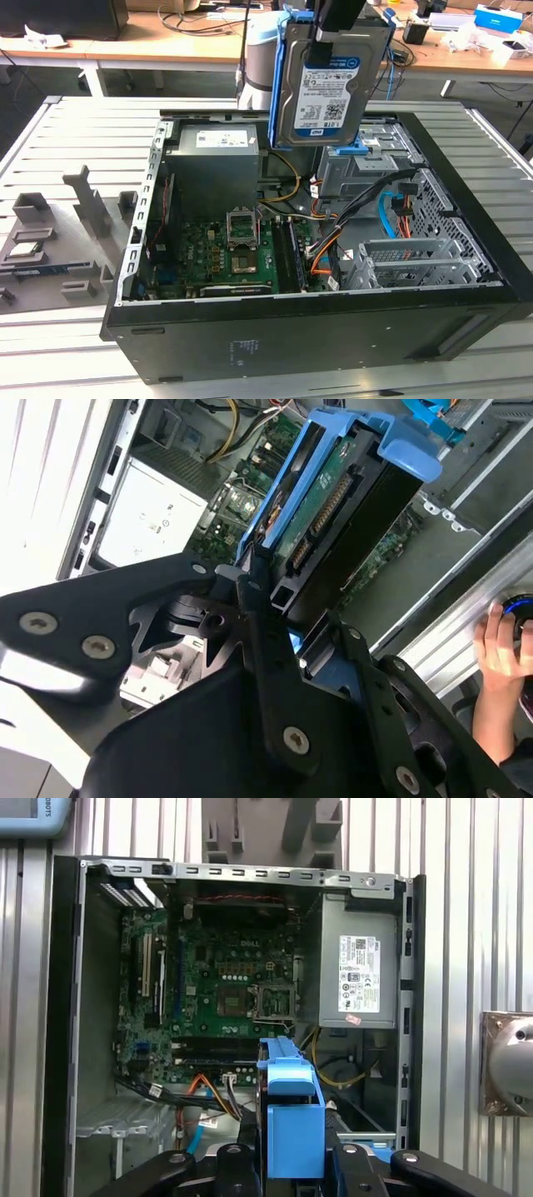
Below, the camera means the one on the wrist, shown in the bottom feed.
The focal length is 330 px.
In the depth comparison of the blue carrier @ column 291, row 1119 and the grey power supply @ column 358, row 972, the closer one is the blue carrier.
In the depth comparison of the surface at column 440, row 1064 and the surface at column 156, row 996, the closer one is the surface at column 156, row 996.
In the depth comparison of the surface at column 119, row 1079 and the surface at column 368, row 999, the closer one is the surface at column 368, row 999.
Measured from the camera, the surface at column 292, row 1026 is 18.6 in away.
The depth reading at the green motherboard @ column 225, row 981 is 18.4 in.
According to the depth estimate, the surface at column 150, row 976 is 17.8 in from the camera.
